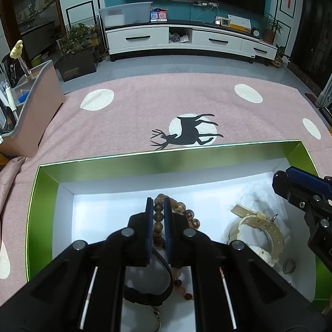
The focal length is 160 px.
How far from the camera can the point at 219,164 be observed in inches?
5.71

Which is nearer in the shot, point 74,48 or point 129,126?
point 129,126

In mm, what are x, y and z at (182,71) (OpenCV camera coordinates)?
(159, -823, 1193)

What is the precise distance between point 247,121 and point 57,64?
164.0cm

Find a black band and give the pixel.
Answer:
[162, 285]

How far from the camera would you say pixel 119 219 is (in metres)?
0.157

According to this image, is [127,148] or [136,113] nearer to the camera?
[127,148]

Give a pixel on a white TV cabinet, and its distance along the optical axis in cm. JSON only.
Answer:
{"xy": [183, 38], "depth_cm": 122.8}

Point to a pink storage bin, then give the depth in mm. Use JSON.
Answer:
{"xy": [37, 112], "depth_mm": 194}

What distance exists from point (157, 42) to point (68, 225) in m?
1.655

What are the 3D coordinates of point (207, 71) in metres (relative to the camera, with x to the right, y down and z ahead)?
(0.400, -0.869, 1.223)

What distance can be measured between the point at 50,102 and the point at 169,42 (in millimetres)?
1526

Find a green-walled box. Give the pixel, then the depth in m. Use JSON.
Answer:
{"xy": [117, 163], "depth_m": 0.120}

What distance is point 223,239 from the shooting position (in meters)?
0.149

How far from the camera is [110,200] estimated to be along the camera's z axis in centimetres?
16.7

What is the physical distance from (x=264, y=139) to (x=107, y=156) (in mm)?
242

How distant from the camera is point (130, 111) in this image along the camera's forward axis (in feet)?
0.811

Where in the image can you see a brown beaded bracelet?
(184, 211)

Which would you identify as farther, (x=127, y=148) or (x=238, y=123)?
(x=238, y=123)

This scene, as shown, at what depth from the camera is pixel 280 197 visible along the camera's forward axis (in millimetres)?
171

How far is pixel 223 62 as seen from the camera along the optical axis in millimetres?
1356

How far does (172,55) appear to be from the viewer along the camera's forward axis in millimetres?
1374

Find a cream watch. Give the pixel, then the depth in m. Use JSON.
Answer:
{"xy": [259, 229], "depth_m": 0.151}
